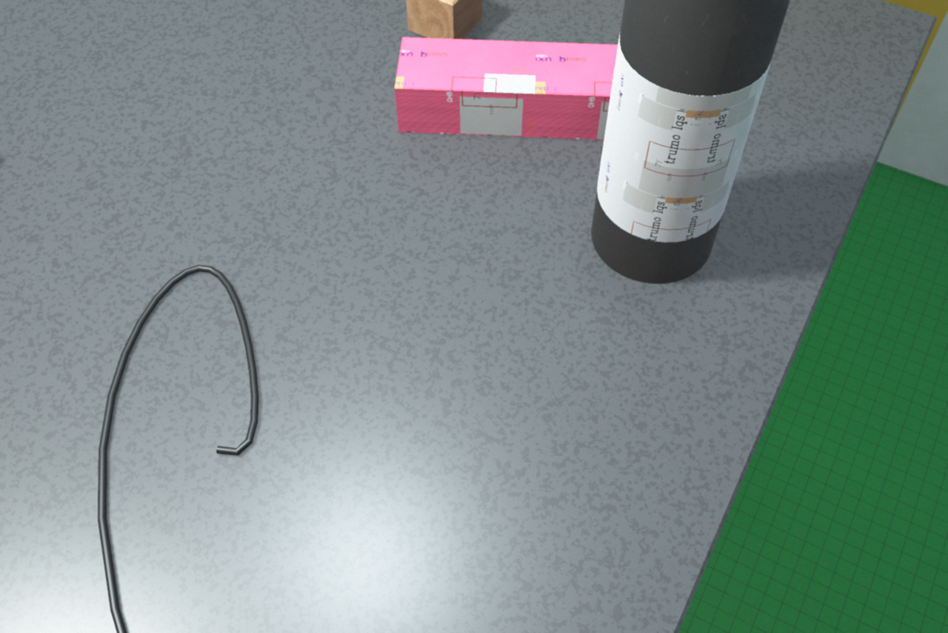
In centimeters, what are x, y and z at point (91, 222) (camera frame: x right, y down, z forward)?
(-24.4, -6.0, 61.6)

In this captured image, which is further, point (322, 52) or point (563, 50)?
point (322, 52)

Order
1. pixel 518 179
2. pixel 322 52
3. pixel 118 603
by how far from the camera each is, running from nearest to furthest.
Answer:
pixel 118 603
pixel 518 179
pixel 322 52

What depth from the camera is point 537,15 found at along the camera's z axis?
0.731 metres

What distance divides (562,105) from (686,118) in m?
0.168

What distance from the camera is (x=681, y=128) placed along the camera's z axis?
481 millimetres

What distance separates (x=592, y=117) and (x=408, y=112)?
0.122 meters

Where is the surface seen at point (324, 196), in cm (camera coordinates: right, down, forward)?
(-9.7, -7.8, 62.7)

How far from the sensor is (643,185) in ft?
1.713

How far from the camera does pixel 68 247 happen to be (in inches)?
23.77

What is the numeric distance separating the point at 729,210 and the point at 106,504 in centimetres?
40.9

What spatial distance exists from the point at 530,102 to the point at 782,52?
0.210 m

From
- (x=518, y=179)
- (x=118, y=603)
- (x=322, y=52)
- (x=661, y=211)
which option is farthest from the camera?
(x=322, y=52)

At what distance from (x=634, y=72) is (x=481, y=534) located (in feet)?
0.801

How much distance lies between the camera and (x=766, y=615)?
138.3 centimetres

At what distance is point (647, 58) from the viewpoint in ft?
1.510

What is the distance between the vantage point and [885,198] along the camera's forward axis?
183.7cm

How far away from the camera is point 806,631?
1.370m

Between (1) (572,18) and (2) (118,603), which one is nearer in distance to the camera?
(2) (118,603)

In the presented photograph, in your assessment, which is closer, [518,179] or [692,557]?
[692,557]

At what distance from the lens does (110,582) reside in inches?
18.76

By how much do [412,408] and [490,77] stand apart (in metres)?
0.232

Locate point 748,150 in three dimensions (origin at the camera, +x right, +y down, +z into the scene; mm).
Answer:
(185, -112, 650)
